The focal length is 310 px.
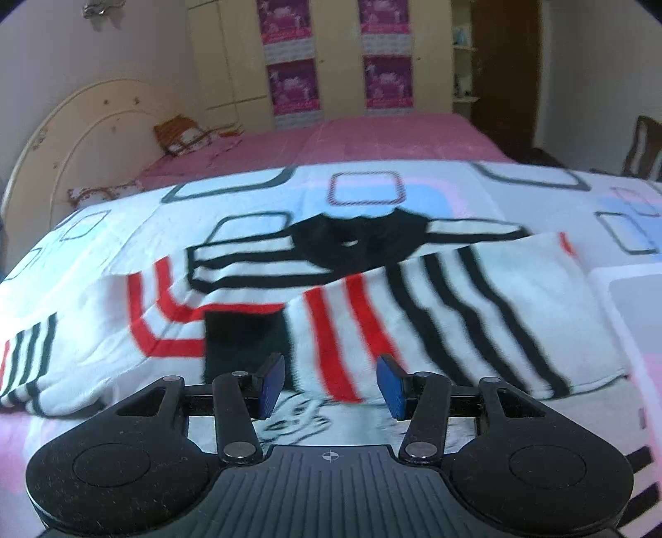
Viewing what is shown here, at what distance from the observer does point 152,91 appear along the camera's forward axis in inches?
52.73

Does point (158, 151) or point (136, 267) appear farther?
point (158, 151)

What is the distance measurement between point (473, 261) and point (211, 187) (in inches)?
17.13

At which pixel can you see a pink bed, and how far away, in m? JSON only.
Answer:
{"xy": [393, 137], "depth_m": 1.360}

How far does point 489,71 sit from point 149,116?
9.174 ft

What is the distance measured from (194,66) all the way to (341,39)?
1143 millimetres

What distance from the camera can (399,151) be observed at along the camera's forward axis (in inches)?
46.79

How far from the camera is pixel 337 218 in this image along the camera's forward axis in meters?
0.360

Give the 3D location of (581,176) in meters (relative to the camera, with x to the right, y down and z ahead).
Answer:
(0.502, -0.221, 0.447)

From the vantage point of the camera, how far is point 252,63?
185.3 cm

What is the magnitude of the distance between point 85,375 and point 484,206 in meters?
0.487

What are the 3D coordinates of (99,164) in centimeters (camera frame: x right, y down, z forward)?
(-106.4, -55.5, 103.3)

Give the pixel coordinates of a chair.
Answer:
[645,145]

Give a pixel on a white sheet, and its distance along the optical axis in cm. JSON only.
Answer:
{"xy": [364, 190], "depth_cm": 42.1}

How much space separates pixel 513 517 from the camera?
1.32 inches

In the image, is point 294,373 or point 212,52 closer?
point 294,373

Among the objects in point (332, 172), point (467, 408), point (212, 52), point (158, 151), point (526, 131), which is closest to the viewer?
point (467, 408)

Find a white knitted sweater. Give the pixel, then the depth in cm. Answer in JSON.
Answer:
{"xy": [413, 289], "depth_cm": 25.9}

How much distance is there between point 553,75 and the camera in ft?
6.245

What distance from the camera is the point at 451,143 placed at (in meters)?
1.257

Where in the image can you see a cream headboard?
(83, 132)

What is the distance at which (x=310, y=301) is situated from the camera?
0.255 meters
